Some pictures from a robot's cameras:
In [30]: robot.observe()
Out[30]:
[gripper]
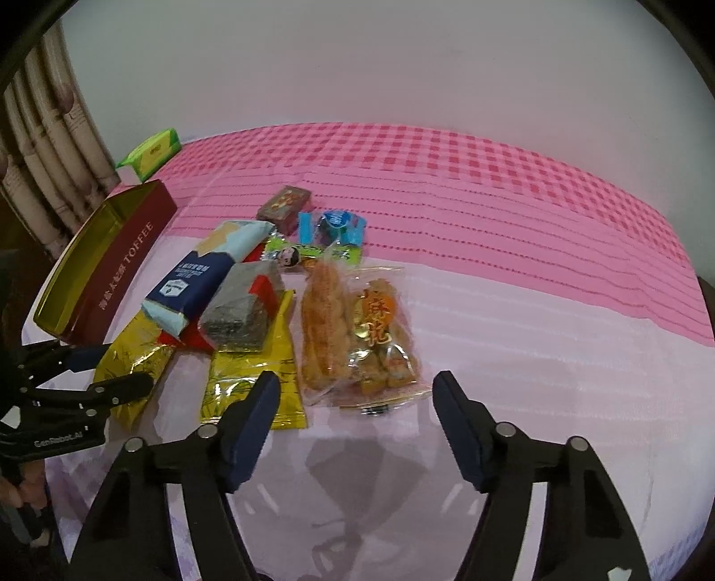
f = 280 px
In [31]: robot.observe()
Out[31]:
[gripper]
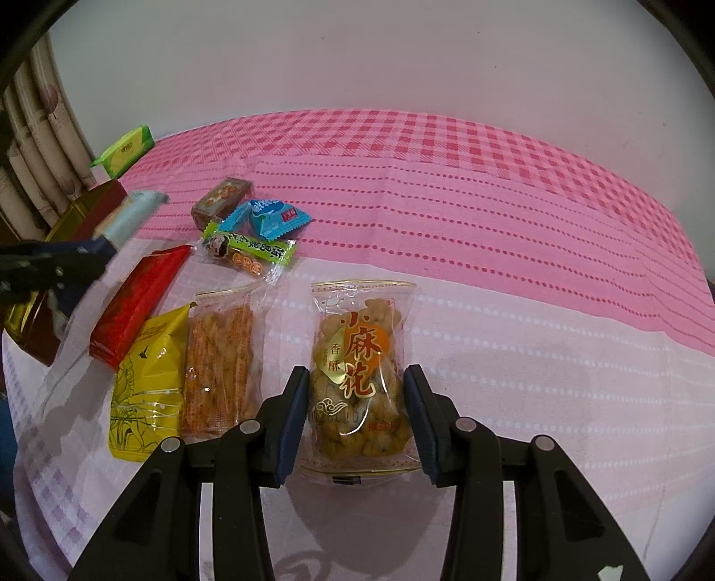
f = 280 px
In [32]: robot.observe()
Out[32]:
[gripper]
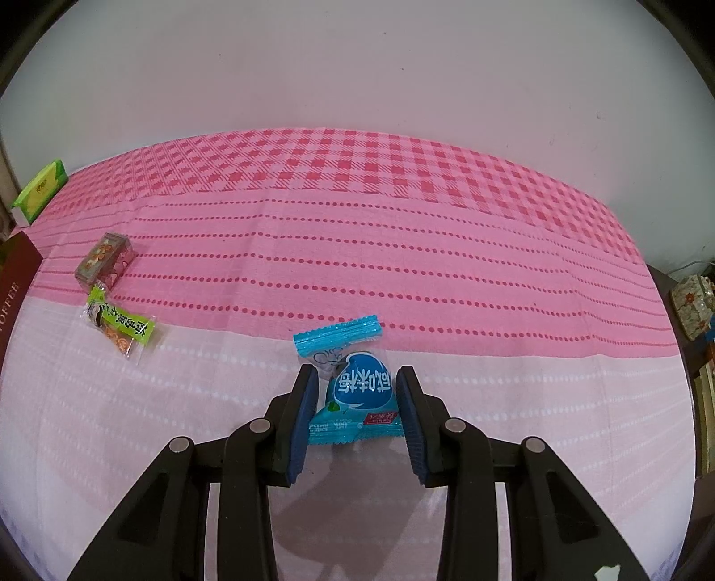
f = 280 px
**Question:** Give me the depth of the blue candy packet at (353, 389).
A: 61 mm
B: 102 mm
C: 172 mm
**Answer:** B

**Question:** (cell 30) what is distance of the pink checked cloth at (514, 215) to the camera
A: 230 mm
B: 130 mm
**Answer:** A

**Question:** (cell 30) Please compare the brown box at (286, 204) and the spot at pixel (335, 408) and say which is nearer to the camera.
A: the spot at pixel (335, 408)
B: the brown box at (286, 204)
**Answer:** A

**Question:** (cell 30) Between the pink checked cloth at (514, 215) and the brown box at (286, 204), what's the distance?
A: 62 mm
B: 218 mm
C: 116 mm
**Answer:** B

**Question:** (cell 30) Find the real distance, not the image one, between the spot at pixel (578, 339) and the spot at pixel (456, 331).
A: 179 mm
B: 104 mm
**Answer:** B

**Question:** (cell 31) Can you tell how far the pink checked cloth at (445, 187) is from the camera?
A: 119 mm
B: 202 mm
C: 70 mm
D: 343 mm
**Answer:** B

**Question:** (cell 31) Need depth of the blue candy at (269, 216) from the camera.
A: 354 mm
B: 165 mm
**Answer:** B

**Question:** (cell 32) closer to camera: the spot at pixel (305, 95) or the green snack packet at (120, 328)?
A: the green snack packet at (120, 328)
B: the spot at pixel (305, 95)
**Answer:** A

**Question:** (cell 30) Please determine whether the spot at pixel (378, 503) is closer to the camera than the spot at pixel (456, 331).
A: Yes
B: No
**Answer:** A

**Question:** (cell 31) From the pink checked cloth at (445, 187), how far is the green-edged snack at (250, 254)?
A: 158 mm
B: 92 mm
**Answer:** A

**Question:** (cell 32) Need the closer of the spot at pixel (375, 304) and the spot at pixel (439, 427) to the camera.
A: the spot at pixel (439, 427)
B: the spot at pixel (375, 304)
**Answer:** A

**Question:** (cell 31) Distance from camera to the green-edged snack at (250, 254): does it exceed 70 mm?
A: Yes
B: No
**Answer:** A

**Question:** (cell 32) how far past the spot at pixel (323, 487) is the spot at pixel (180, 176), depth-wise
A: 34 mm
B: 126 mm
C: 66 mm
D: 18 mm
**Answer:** B

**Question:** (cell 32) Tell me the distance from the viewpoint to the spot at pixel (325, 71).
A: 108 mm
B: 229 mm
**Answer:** B

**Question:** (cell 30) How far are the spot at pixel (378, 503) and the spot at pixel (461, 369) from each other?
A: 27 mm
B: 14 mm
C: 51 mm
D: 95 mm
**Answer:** D

